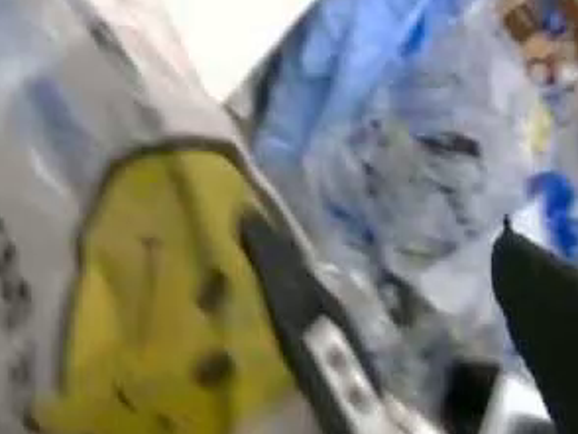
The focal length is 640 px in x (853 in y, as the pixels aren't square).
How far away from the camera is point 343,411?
214mm

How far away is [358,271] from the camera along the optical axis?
2.766ft

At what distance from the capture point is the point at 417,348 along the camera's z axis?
81.9 centimetres

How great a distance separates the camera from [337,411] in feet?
0.702
